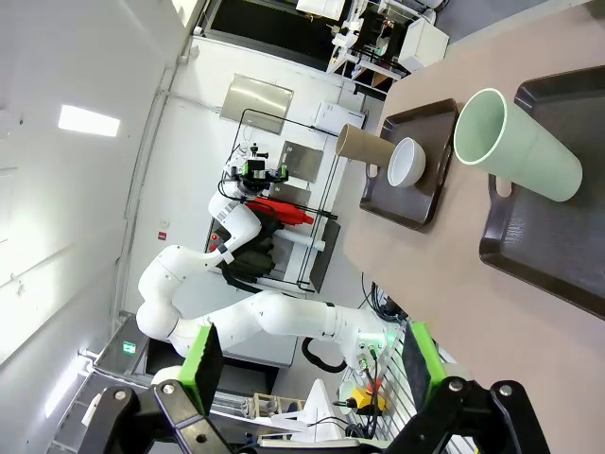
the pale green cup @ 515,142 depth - 10.9 inches
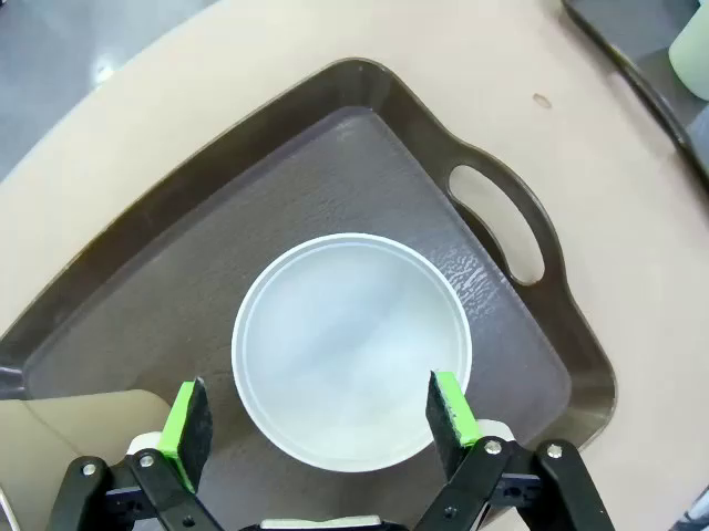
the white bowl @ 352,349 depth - 9.1 inches
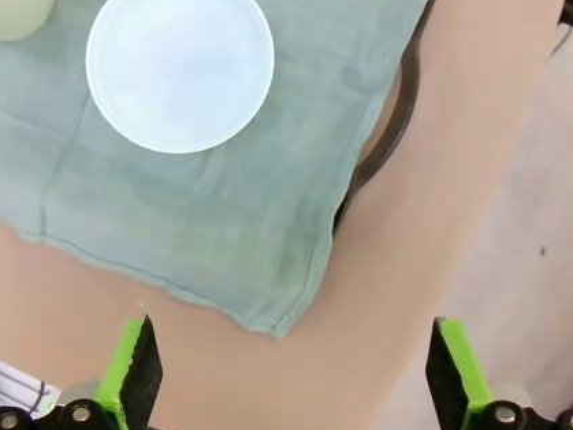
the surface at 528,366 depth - 58.5 inches
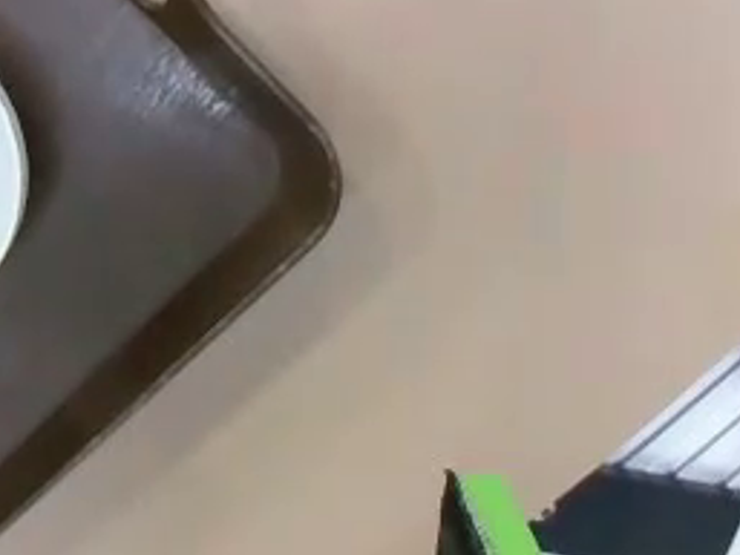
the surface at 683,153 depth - 15.9 inches
